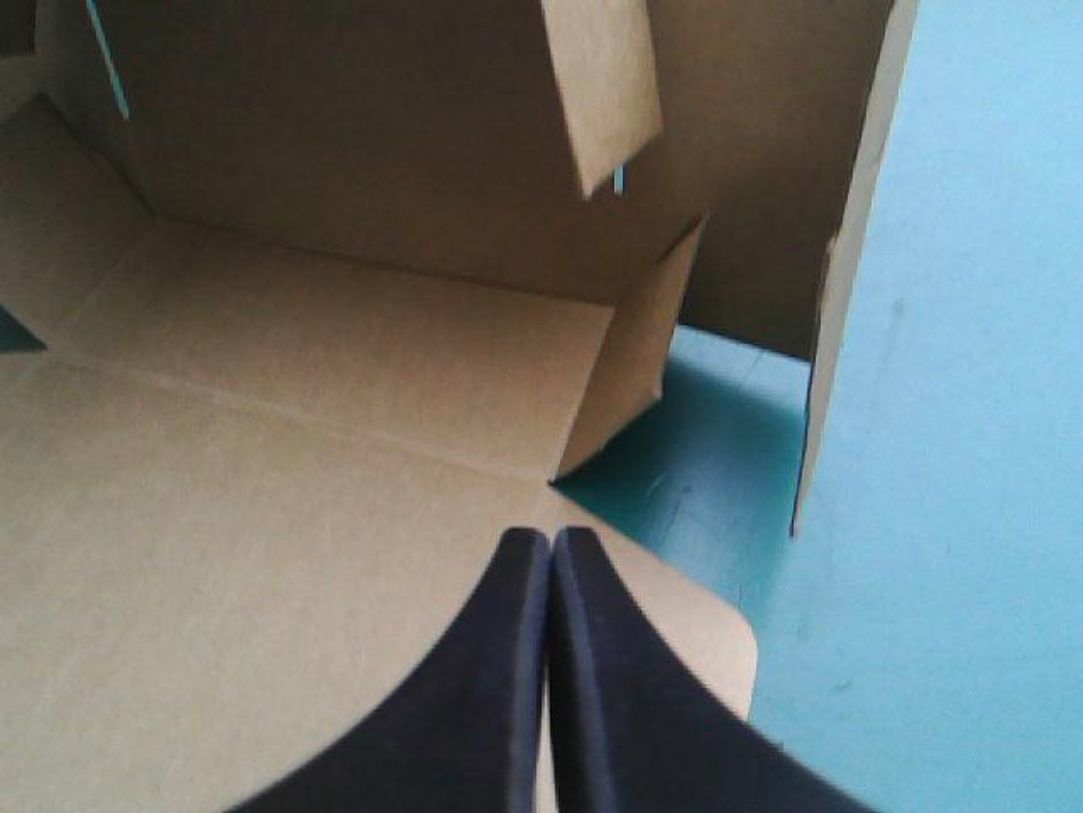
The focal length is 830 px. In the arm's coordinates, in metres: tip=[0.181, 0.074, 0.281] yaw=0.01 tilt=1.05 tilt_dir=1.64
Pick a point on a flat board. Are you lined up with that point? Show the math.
Flat board: pixel (252, 510)
Spot straight below the gripper: below the picture
Error right in the picture ≈ -0.148 m
Error up in the picture ≈ 0.131 m
Picture right, in the arm's axes = (cos(yaw), sin(yaw)) = (cos(0.01), sin(0.01)) = (1.000, 0.010)
Picture up, in the arm's axes = (-sin(yaw), cos(yaw)) = (-0.010, 1.000)
Move = error right * picture right + error up * picture up = -0.148 * (1.000, 0.010) + 0.131 * (-0.010, 1.000) = (-0.149, 0.130) m
New position = tip + move = (0.181, 0.074) + (-0.149, 0.130) = (0.032, 0.204) m
Length of the move = sqrt((-0.149)^2 + 0.130^2) = 0.198 m
Lined up (within 0.02 m)? 0.198 >= 0.02, so no
